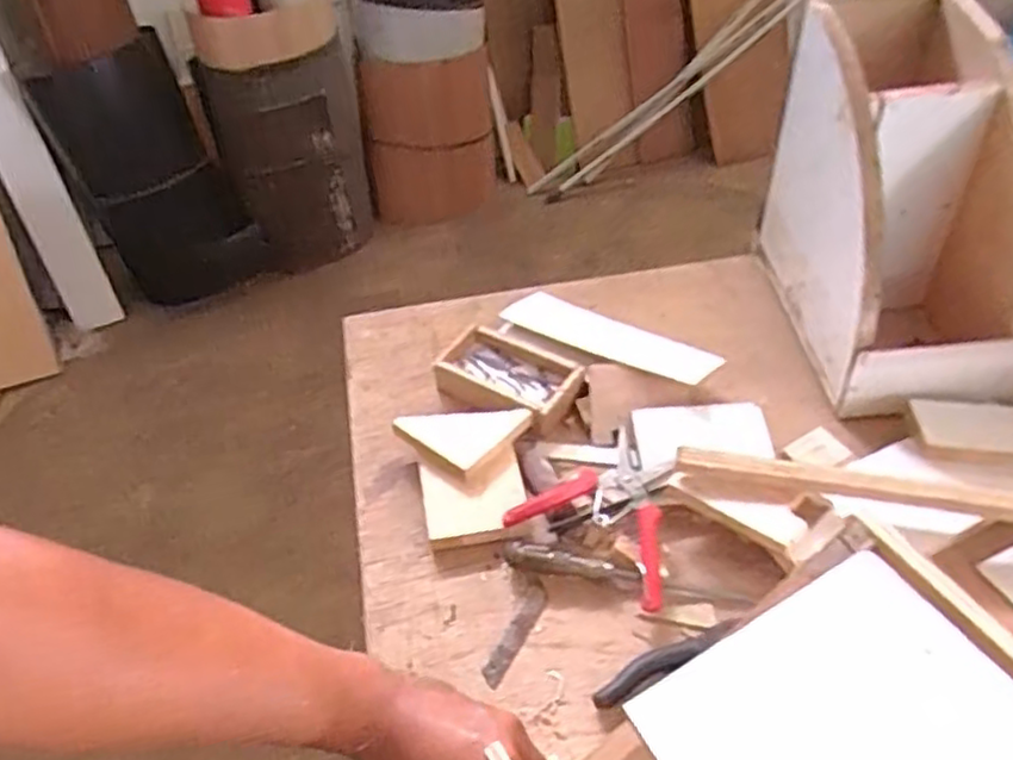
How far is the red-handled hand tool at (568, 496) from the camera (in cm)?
73.0
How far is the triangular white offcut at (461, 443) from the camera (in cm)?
77.4
